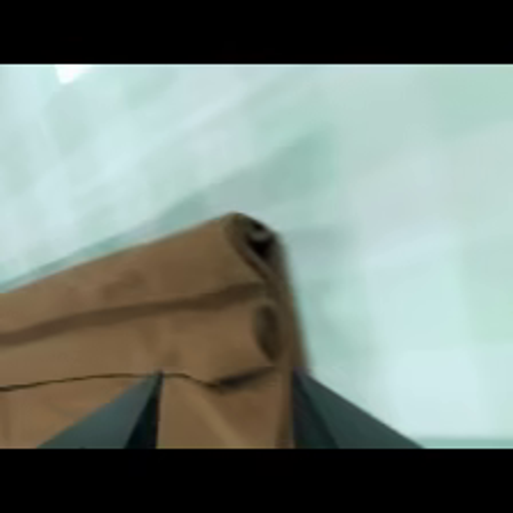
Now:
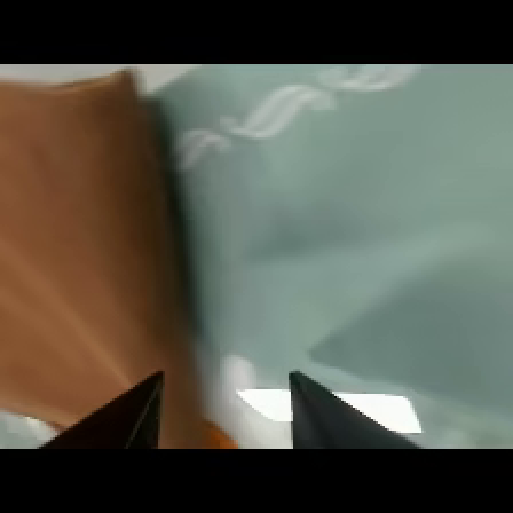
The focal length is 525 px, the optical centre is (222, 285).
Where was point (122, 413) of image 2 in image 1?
on the gripper
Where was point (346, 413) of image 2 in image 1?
on the gripper
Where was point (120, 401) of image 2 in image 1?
on the gripper
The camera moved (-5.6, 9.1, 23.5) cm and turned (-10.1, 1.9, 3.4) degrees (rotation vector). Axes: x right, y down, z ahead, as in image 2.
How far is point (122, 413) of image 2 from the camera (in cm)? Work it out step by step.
Same point in image 1: it moves with the camera, so can't triangulate
Depth ≈ 15.2 cm
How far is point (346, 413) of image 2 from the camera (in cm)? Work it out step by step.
Same point in image 1: it moves with the camera, so can't triangulate
Depth ≈ 15.4 cm
